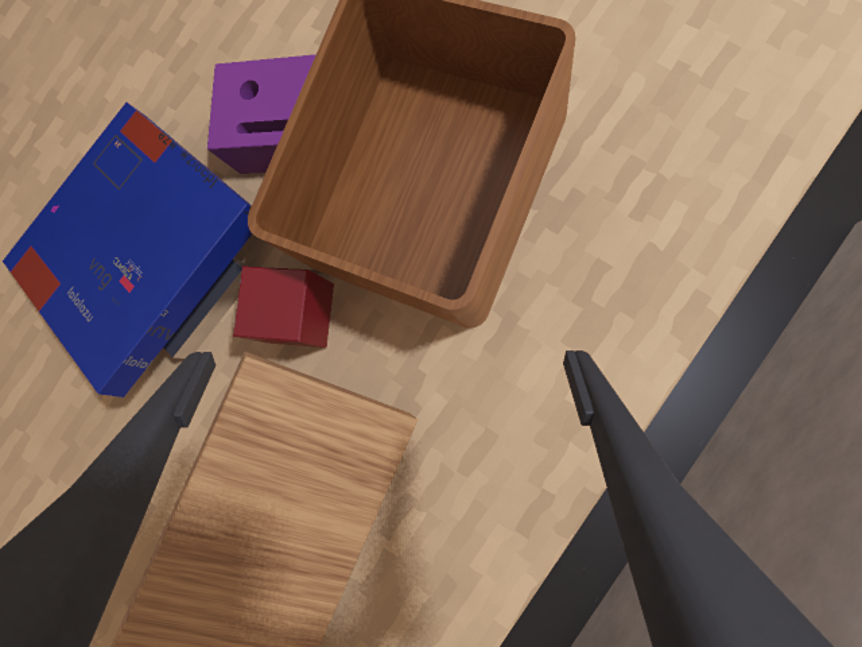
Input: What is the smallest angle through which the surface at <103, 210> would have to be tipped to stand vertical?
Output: about 80 degrees
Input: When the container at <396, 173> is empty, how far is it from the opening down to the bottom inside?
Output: about 2.4 inches
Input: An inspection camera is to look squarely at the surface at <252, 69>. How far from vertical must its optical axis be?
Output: about 0 degrees
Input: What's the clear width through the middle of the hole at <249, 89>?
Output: about 0.5 inches
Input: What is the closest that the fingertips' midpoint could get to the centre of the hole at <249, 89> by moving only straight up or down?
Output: about 7.9 inches
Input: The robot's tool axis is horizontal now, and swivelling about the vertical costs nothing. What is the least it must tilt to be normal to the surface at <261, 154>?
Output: about 0 degrees
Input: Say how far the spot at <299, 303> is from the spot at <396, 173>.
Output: about 3.9 inches
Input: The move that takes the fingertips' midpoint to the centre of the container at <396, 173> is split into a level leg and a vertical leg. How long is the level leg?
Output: about 4.4 inches
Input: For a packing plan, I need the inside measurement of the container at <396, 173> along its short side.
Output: about 4.3 inches
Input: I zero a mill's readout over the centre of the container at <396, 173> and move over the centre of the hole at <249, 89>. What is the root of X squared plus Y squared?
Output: about 4.4 inches
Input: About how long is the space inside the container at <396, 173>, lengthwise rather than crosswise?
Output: about 5.2 inches
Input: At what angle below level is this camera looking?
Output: about 77 degrees
